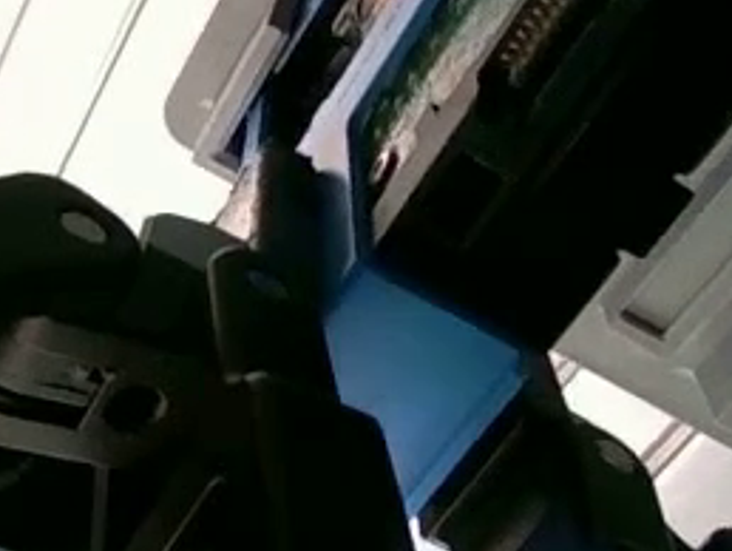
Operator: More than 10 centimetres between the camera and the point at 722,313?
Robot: Yes
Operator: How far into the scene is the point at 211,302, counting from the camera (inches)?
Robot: 4.3
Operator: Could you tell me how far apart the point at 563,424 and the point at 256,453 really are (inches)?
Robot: 1.7
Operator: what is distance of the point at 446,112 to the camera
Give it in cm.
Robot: 11.2
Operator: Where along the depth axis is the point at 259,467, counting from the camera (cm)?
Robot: 8.2
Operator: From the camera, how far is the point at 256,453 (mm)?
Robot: 84
